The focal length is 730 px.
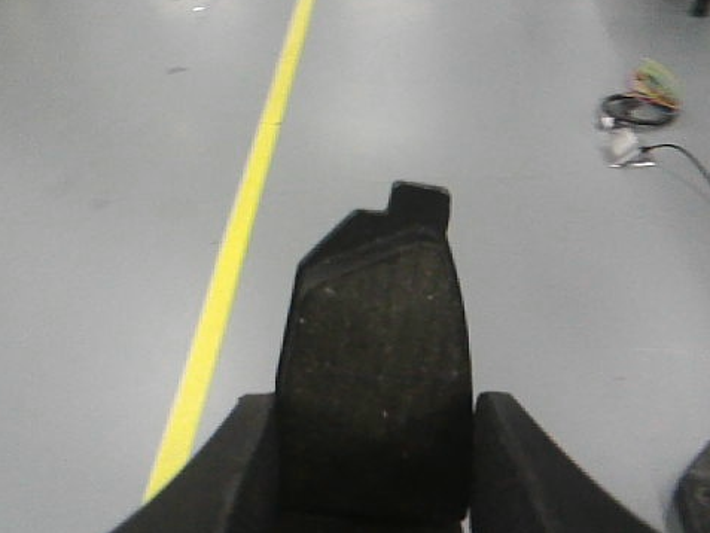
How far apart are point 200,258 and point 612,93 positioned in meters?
1.31

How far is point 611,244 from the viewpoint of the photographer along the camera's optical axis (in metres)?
1.67

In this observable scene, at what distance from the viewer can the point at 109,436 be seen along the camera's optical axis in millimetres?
1330

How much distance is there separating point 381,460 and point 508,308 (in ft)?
4.73

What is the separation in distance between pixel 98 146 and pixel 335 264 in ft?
6.77

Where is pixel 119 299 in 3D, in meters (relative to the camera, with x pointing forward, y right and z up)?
(1.592, -0.501, -0.072)

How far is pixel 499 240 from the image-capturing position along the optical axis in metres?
1.70

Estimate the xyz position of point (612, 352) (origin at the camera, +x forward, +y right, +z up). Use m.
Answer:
(1.435, 0.505, -0.168)

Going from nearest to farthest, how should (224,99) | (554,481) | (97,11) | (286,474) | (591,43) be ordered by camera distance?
(554,481)
(286,474)
(224,99)
(591,43)
(97,11)

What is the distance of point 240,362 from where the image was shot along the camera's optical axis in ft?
4.75

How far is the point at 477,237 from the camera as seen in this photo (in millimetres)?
1706

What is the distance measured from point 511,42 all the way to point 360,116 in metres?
0.67

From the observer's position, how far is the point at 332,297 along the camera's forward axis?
0.428ft

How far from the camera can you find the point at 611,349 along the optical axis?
1.44m

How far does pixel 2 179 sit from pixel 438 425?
2.07 m

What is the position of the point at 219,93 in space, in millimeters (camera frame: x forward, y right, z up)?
(2245, -409, 526)

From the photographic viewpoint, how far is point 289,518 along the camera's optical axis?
12.5cm

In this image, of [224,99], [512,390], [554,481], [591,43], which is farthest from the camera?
[591,43]

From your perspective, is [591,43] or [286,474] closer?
[286,474]

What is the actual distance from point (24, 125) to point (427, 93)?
117.5cm

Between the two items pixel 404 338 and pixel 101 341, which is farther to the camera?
pixel 101 341

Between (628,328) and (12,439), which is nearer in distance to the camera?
(12,439)

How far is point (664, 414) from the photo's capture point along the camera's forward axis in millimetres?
1321
